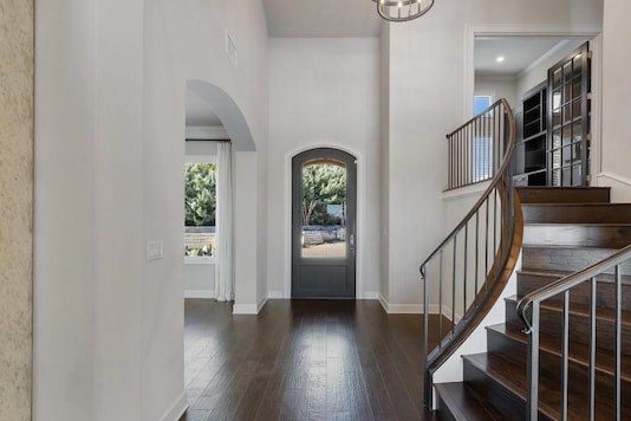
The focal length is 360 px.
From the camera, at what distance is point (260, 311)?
17.1ft

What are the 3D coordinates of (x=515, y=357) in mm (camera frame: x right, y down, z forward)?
(1350, 993, 2325)

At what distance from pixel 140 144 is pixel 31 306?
751mm

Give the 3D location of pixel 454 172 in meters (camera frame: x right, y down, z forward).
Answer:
(1.98, -0.54, 5.05)

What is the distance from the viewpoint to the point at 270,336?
4081 millimetres

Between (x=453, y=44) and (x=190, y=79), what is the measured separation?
13.7 feet

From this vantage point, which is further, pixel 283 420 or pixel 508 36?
pixel 508 36

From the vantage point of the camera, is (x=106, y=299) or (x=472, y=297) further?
(x=472, y=297)

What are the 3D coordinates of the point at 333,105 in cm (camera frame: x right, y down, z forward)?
(32, -178, 618)

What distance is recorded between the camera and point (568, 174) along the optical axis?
17.6 feet

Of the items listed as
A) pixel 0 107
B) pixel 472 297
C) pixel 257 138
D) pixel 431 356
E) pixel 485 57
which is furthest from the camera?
pixel 485 57

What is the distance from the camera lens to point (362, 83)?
6.19 meters

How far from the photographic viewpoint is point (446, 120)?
17.4 ft

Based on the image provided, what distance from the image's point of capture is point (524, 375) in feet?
6.94

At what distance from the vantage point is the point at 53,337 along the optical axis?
1324mm

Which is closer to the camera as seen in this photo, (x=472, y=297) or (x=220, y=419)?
(x=220, y=419)

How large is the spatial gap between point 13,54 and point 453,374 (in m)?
2.94

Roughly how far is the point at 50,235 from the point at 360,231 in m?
5.02

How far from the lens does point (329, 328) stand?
14.5 feet

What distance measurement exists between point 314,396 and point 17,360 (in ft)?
6.32

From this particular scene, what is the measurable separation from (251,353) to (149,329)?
67.4 inches

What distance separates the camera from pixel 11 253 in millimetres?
1274

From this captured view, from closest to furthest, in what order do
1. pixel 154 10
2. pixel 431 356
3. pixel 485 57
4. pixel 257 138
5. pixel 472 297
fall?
pixel 154 10
pixel 431 356
pixel 472 297
pixel 257 138
pixel 485 57
